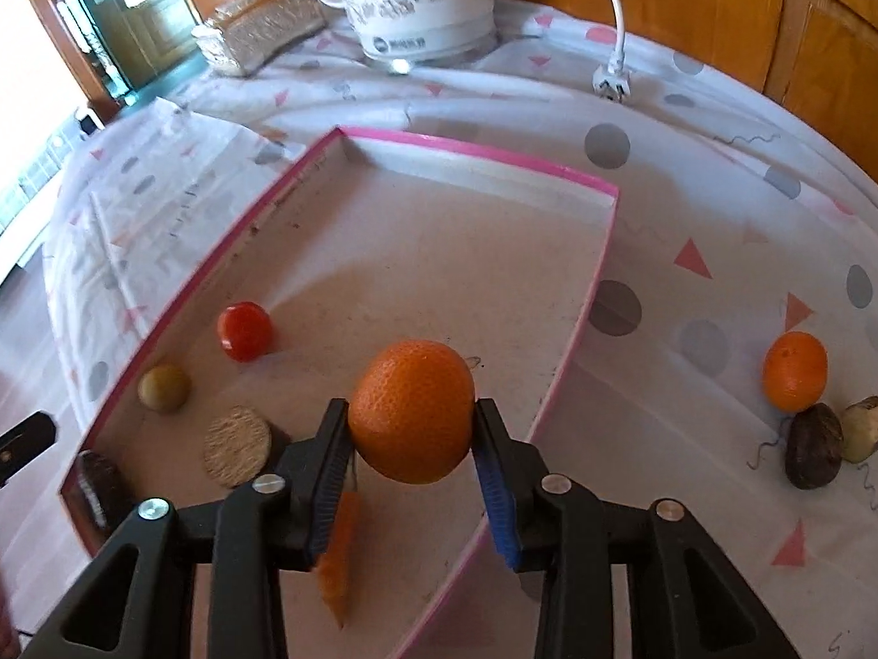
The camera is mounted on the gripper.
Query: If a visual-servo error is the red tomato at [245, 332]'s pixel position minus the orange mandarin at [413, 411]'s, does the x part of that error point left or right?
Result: Left
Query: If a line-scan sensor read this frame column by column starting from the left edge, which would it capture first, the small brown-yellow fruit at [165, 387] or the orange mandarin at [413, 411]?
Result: The small brown-yellow fruit
